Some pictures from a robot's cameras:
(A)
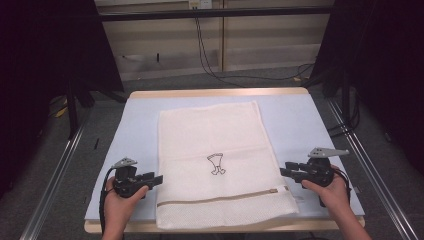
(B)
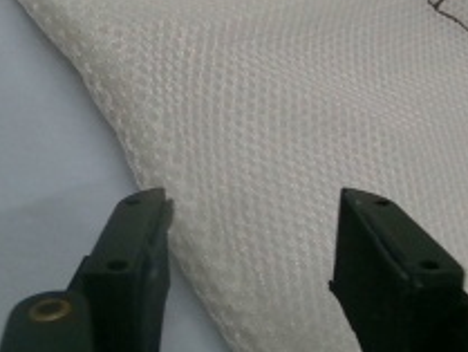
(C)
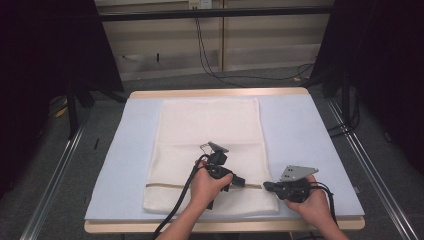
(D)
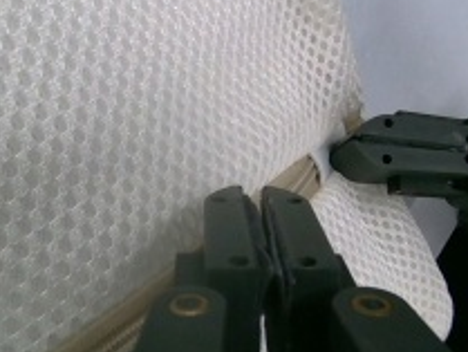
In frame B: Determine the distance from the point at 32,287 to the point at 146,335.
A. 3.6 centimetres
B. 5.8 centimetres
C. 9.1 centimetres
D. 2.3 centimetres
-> B. 5.8 centimetres
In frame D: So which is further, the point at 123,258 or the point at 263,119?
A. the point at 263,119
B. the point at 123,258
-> A. the point at 263,119
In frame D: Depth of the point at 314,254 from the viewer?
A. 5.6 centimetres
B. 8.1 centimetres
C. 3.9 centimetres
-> B. 8.1 centimetres
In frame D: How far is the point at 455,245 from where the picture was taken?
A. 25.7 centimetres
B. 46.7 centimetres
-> A. 25.7 centimetres
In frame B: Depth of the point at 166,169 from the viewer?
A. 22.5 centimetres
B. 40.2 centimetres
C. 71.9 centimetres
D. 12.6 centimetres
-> D. 12.6 centimetres
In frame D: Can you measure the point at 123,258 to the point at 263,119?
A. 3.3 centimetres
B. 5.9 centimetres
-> B. 5.9 centimetres
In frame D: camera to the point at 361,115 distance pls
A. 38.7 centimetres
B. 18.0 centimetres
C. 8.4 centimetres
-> B. 18.0 centimetres
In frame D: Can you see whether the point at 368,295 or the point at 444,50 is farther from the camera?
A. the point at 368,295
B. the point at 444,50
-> B. the point at 444,50
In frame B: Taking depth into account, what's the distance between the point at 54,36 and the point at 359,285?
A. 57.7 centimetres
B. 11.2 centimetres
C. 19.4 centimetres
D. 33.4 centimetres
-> B. 11.2 centimetres
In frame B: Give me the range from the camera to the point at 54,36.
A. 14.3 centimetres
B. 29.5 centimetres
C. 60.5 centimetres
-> A. 14.3 centimetres
